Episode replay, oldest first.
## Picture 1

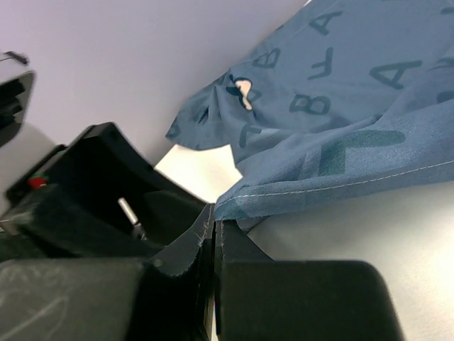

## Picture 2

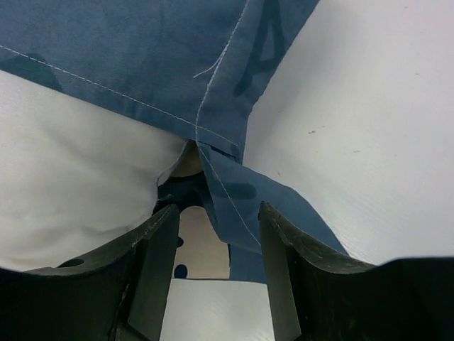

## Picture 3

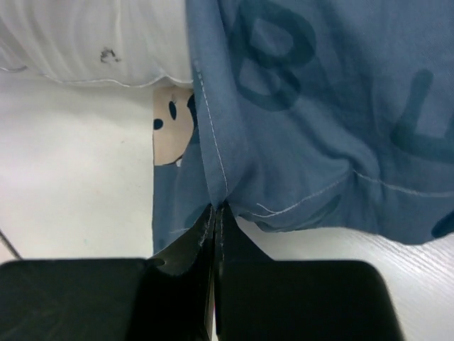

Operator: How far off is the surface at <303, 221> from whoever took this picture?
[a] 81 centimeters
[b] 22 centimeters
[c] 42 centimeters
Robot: b
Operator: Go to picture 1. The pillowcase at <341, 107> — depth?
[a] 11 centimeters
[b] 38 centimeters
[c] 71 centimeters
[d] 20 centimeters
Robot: b
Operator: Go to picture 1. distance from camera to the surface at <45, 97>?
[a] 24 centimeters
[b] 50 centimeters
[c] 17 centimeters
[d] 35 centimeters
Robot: b
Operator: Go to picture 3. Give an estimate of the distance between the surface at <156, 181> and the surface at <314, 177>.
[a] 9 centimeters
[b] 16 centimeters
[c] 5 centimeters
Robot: b
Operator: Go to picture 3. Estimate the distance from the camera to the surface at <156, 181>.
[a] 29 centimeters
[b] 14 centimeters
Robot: a
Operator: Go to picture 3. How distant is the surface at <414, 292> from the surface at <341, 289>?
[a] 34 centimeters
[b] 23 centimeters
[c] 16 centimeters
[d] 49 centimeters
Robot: b
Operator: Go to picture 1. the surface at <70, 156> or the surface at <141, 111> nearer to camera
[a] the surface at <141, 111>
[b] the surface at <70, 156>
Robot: b
